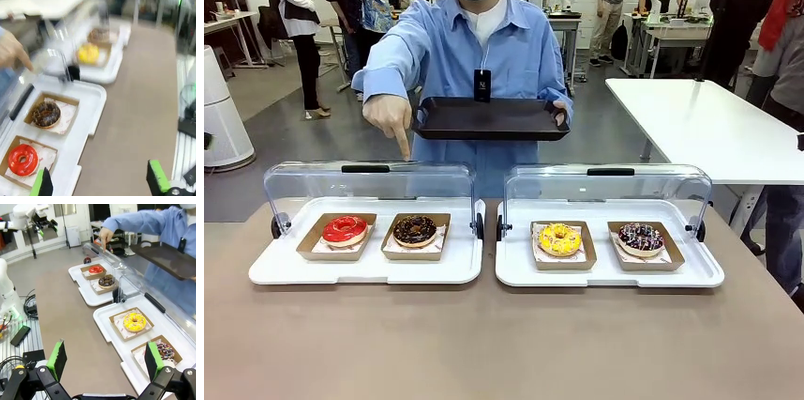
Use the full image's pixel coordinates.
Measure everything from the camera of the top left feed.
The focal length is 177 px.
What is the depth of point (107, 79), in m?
0.61
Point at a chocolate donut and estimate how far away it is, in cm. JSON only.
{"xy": [46, 112], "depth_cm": 54.4}
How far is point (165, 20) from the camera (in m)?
2.21
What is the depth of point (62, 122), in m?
0.55
